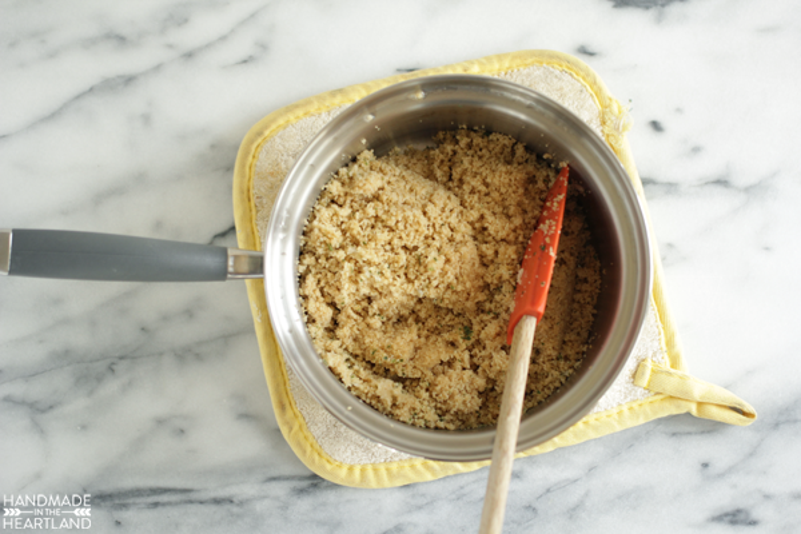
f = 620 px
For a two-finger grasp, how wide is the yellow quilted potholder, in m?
0.239m
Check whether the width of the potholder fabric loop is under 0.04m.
Yes
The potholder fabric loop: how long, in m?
I'd put the potholder fabric loop at 0.066m.
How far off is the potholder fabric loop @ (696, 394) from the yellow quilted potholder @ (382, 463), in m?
Best guess: 0.165m.
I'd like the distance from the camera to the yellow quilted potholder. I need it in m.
Maybe 0.323m.
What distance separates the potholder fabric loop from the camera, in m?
Maybe 0.318m.
